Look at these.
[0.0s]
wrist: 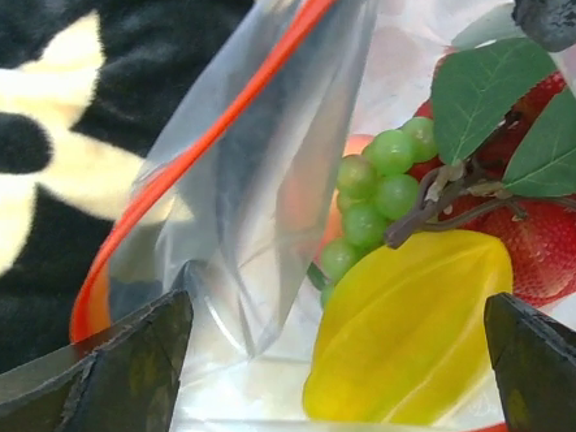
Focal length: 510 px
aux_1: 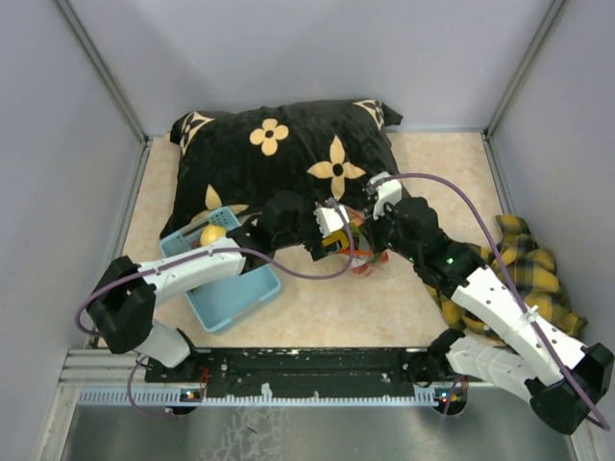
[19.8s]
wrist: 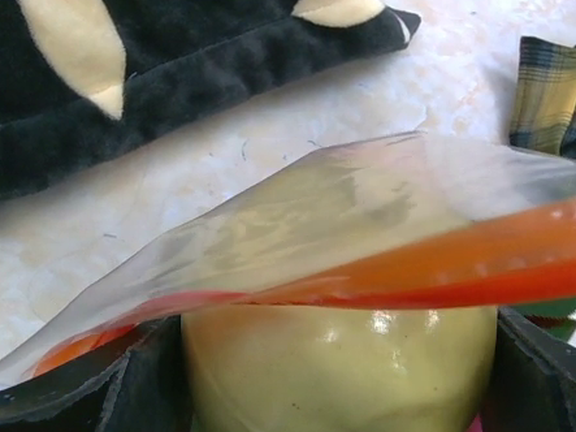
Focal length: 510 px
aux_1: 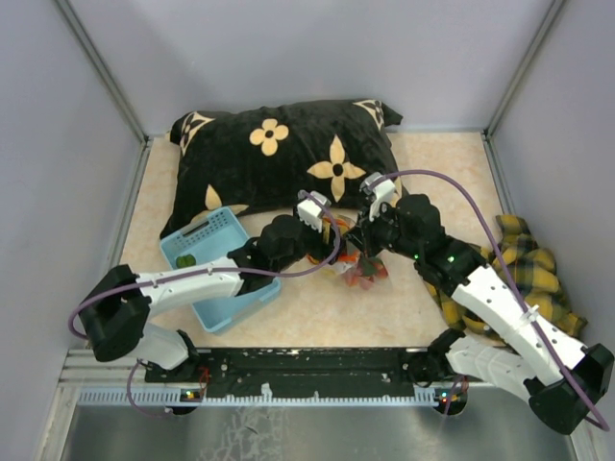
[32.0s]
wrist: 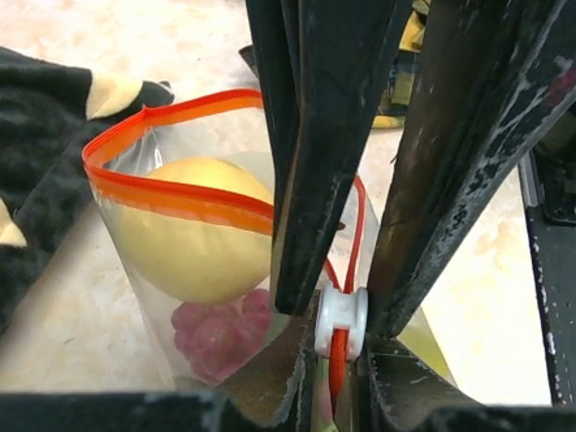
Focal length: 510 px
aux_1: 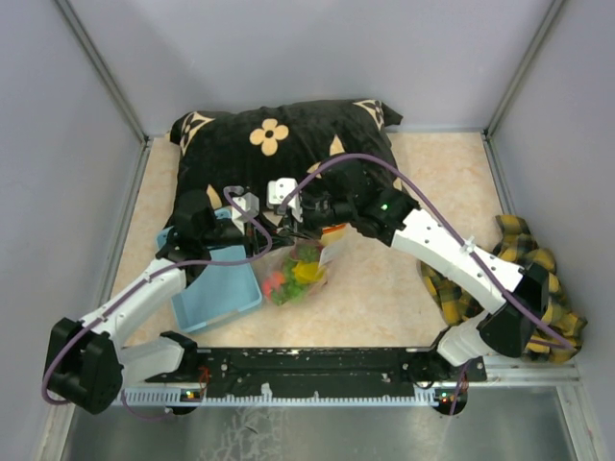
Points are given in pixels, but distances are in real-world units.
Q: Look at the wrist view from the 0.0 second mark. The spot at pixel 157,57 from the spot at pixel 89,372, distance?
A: I get 206 mm.
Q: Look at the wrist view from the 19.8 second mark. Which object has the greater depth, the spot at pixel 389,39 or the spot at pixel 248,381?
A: The spot at pixel 389,39 is more distant.
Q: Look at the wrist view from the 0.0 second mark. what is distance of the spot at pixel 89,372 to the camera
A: It's about 94 mm away.
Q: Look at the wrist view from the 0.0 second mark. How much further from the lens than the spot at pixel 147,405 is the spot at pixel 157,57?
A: About 147 mm.
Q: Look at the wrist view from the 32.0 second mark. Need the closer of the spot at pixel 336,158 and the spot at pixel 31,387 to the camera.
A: The spot at pixel 336,158 is nearer.
